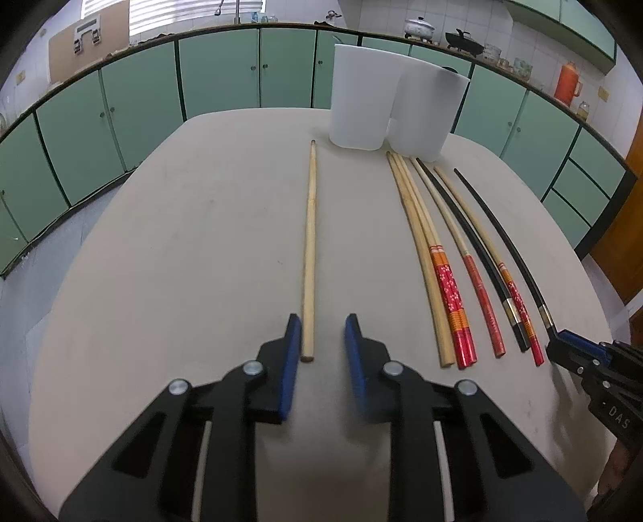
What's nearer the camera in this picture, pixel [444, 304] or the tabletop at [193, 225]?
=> Pixel [444, 304].
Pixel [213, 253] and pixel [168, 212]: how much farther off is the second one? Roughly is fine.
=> 23 millimeters.
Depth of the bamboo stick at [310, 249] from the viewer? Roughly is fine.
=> 159 millimeters.
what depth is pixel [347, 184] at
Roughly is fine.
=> 213 millimeters.
